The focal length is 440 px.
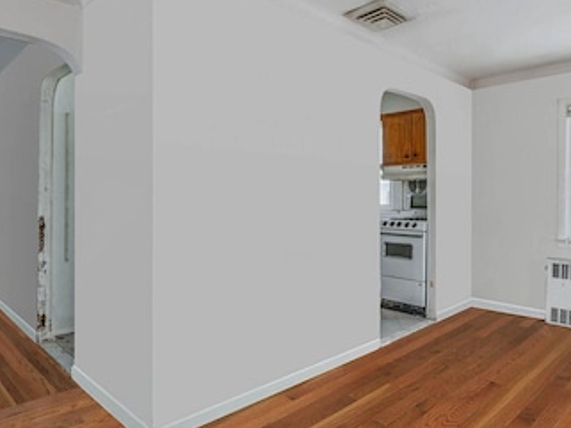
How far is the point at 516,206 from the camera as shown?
3992 mm

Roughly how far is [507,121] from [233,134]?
2.96 meters

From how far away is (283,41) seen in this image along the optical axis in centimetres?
275

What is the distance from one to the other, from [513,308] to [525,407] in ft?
6.47

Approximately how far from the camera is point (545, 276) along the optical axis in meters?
3.78

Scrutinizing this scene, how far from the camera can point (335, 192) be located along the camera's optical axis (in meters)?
3.11

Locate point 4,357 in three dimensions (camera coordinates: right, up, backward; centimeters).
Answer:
(-196, -103, -388)

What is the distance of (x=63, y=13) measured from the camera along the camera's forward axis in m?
2.96

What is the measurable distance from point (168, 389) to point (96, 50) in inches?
77.2

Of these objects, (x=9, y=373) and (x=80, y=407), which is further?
(x=9, y=373)

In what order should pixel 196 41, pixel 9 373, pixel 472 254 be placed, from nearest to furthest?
pixel 196 41, pixel 9 373, pixel 472 254

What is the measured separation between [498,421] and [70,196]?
148 inches

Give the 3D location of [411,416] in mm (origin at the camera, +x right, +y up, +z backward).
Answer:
(714, -1109, -2378)

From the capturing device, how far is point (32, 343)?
13.7 feet

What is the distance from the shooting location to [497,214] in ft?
13.7

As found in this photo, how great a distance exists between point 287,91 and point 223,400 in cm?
183

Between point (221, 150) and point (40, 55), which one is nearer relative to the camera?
point (221, 150)

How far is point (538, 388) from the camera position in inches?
99.7

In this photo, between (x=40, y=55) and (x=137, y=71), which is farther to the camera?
(x=40, y=55)

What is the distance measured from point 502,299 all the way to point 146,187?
3.53 meters

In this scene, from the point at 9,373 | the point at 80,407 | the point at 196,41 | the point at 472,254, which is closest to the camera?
the point at 196,41

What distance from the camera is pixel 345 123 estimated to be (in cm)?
314

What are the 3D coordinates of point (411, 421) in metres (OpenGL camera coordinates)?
(0.70, -1.11, -2.33)
